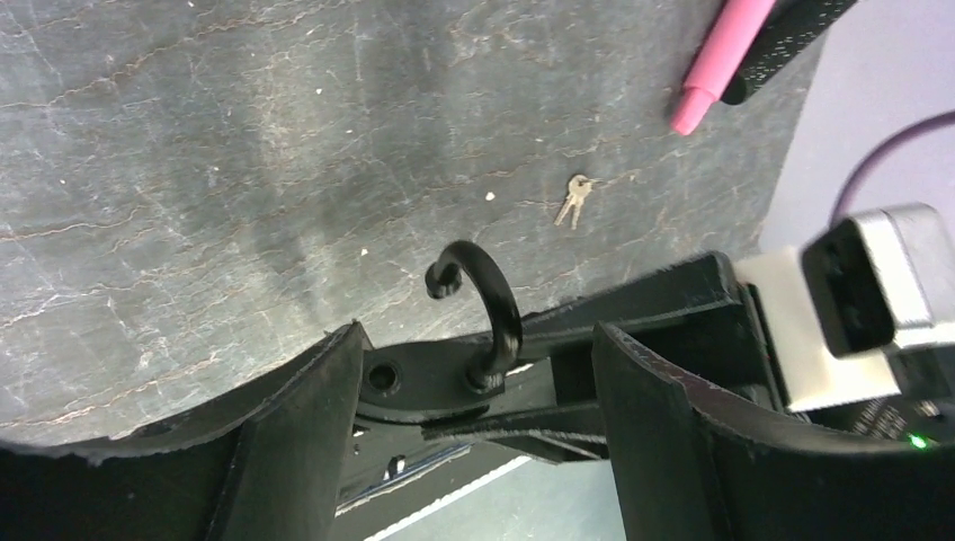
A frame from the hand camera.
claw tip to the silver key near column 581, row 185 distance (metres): 0.27
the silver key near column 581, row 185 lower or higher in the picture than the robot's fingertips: higher
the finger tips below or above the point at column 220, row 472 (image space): above
